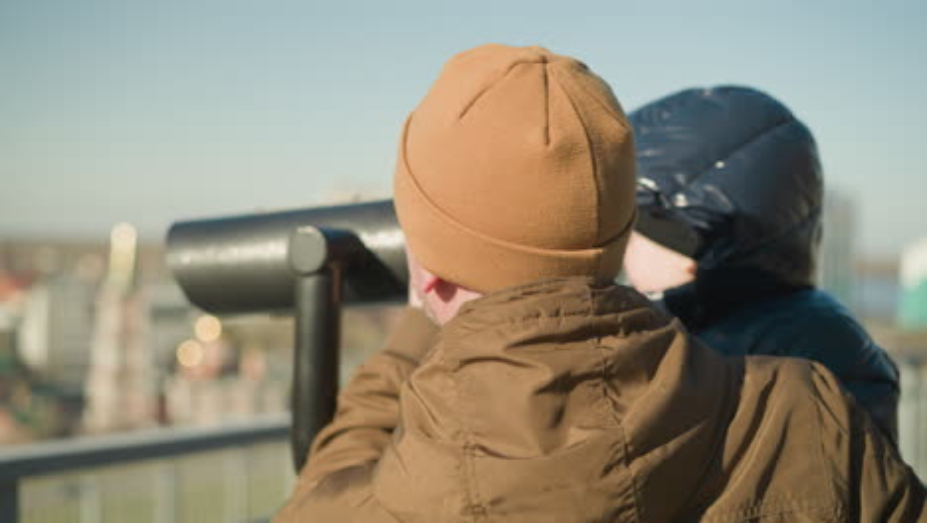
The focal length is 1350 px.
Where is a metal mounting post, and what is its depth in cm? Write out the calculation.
Pixel: (315, 329)
Edge pixels: (302, 468), (323, 230)
Size in the image = √((323 − 302)² + (468 − 230)²) = 239 px
Physical size ≈ 26.5 cm
Depth = focal length × physical size / size in the image = 1350 × 26.5 / 239 = 149.7 cm
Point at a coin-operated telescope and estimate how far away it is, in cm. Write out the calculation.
Pixel: (296, 284)
Edge pixels: (177, 222), (397, 300)
Size in the image = √((397 − 177)² + (300 − 222)²) = 233 px
Physical size ≈ 26.9 cm
Depth = focal length × physical size / size in the image = 1350 × 26.9 / 233 = 155.9 cm
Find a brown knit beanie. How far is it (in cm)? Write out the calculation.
Pixel: (515, 171)
Edge pixels: (494, 290), (537, 48)
Size in the image = √((537 − 494)² + (290 − 48)²) = 246 px
Physical size ≈ 21.4 cm
Depth = focal length × physical size / size in the image = 1350 × 21.4 / 246 = 117.4 cm
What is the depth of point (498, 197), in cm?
116.3
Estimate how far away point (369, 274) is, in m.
1.562
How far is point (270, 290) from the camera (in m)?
1.580
